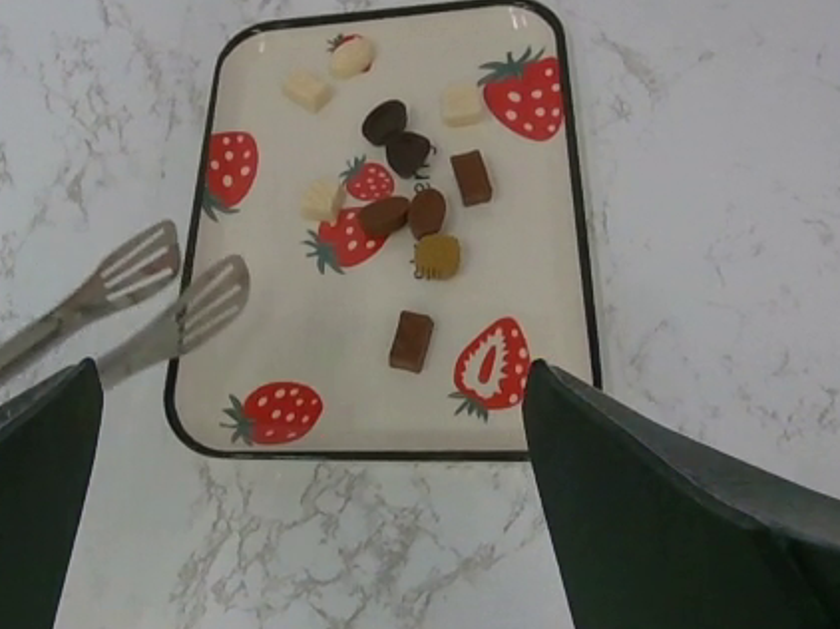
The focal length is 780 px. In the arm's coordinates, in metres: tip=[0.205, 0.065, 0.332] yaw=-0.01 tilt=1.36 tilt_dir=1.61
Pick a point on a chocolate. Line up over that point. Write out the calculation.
Chocolate: at (411, 343)
Where the gripper would land: (437, 581)
Gap right in the image ≈ -0.003 m
Gap up in the image ≈ 0.136 m
Image right, in the arm's axes = (cos(yaw), sin(yaw)) = (cos(-0.01), sin(-0.01)) = (1.000, -0.010)
Image up, in the arm's axes = (-sin(yaw), cos(yaw)) = (0.010, 1.000)
Move = gap right × image right + gap up × image up = -0.003 × (1.000, -0.010) + 0.136 × (0.010, 1.000) = (-0.002, 0.136) m
New position = tip + move = (0.205, 0.065) + (-0.002, 0.136) = (0.203, 0.201) m
Distance to move = √((-0.002)² + 0.136²) = 0.136 m
Lined up already (within 0.02 m)? 0.136 ≥ 0.02, so no
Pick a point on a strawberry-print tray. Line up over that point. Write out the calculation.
Strawberry-print tray: at (295, 383)
Where the gripper would land: (437, 581)
Gap right in the image ≈ -0.079 m
Gap up in the image ≈ 0.121 m
Image right, in the arm's axes = (cos(yaw), sin(yaw)) = (cos(-0.01), sin(-0.01)) = (1.000, -0.010)
Image up, in the arm's axes = (-sin(yaw), cos(yaw)) = (0.010, 1.000)
Move = gap right × image right + gap up × image up = -0.079 × (1.000, -0.010) + 0.121 × (0.010, 1.000) = (-0.078, 0.122) m
New position = tip + move = (0.205, 0.065) + (-0.078, 0.122) = (0.127, 0.187) m
Distance to move = √((-0.078)² + 0.122²) = 0.145 m
Lined up already (within 0.02 m)? 0.145 ≥ 0.02, so no
